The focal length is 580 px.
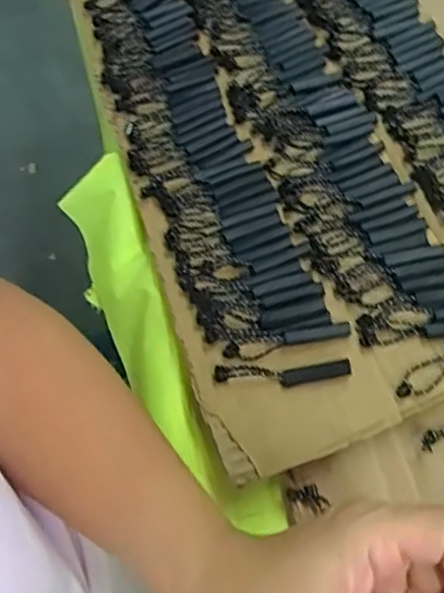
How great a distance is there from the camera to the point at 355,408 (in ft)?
1.029

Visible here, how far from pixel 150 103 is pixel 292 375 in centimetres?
22.7

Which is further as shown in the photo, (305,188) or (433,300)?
(305,188)

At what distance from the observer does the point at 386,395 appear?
313 millimetres

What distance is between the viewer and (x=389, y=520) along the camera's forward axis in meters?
0.216

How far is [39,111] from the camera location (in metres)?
1.915

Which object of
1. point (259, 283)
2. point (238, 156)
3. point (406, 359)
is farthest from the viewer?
point (238, 156)

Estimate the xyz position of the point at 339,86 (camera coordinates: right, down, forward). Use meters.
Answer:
(0.084, -0.150, 0.388)

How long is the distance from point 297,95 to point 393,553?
0.958 feet

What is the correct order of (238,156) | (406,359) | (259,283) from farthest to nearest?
(238,156) → (259,283) → (406,359)

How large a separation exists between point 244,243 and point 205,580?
0.187m

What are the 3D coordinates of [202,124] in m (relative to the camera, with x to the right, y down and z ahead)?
(-0.012, -0.123, 0.401)

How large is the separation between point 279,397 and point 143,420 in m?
0.077

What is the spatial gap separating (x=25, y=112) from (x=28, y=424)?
6.002ft

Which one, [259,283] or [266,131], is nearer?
[259,283]

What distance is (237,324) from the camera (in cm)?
34.3

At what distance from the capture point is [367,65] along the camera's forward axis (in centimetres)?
39.2

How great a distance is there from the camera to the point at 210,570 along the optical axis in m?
0.238

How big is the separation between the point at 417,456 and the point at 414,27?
0.963 ft

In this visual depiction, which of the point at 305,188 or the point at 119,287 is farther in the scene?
the point at 119,287

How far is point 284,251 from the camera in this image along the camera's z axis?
35.5 cm

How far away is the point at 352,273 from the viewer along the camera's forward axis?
1.117 ft

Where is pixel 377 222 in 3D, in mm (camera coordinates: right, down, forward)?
(96, -46, 344)
